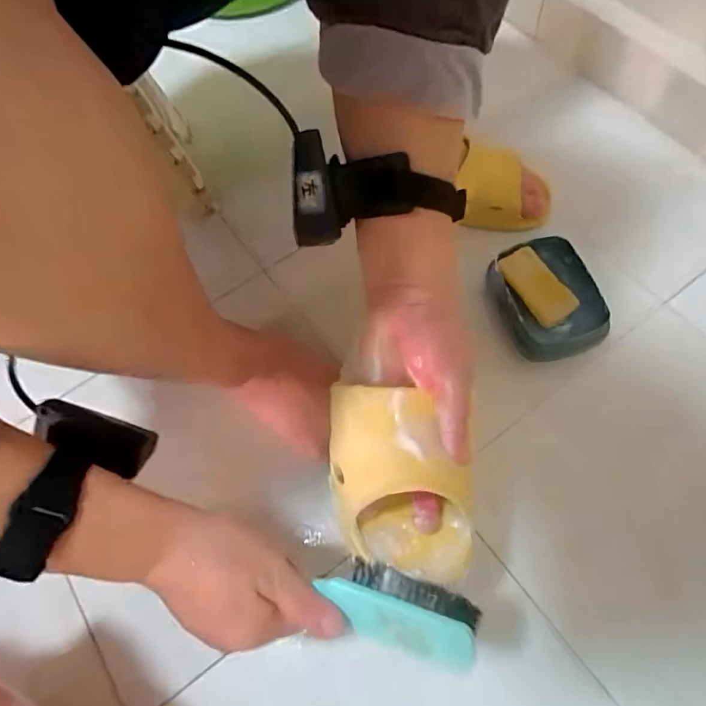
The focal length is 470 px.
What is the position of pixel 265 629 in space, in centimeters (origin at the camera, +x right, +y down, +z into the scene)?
(-5.3, 17.1, 28.2)

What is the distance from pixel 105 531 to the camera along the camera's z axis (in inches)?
10.42

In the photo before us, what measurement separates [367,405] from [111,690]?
0.343 metres

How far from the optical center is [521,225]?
557 millimetres

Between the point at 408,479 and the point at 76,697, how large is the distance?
0.354 metres

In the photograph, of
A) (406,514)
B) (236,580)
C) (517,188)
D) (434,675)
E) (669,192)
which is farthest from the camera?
(669,192)

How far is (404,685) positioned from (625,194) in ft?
2.285

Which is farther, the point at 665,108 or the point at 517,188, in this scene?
the point at 665,108

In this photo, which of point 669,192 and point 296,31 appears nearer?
point 669,192

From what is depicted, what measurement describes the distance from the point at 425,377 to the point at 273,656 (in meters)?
0.342

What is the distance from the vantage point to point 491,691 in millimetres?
399

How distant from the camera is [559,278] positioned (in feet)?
1.657

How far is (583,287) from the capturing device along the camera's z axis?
493 mm

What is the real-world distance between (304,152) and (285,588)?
0.281 metres

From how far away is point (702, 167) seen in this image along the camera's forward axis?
627 mm

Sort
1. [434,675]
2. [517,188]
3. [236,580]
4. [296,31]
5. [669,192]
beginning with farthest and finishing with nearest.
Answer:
[296,31]
[669,192]
[517,188]
[434,675]
[236,580]

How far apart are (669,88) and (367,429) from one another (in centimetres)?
70.3

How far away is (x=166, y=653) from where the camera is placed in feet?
1.381

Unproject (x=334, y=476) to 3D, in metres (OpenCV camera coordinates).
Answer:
(-0.011, 0.084, 0.312)

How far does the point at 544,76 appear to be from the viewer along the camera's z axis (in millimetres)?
729

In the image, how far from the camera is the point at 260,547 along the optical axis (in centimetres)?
29.0

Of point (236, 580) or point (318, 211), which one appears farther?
point (318, 211)

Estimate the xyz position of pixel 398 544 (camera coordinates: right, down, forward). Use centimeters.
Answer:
(3.1, 13.0, 30.6)
